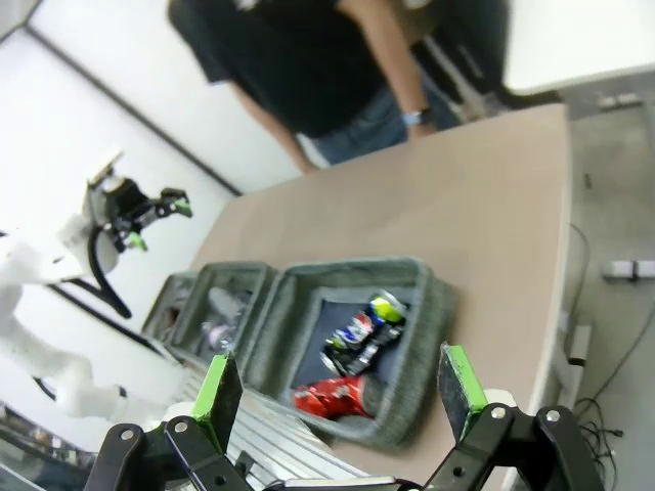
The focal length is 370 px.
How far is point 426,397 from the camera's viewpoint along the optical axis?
0.400 m

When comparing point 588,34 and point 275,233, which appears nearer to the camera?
point 588,34

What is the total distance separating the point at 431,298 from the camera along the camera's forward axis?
0.421 meters

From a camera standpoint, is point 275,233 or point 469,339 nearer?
point 469,339

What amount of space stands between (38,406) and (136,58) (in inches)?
72.46

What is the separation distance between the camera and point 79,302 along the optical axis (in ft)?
4.255

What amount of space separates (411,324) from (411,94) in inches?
21.21

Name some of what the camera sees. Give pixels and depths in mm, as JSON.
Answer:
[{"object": "basket", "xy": [352, 268], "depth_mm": 533}]

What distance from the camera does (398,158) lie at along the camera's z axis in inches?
29.10

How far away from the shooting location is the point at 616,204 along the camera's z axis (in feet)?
3.828

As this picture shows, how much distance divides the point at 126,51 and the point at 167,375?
1683mm

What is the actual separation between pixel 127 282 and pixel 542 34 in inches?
74.54

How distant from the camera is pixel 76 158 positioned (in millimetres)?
1511

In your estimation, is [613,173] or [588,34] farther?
[613,173]

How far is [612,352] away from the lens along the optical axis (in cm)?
93.0

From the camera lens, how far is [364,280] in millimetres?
556

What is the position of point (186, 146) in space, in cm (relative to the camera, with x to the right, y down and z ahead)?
(-80.6, -60.5, 196.1)

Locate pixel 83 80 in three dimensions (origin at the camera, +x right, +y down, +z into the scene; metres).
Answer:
(-1.333, -0.941, 1.559)
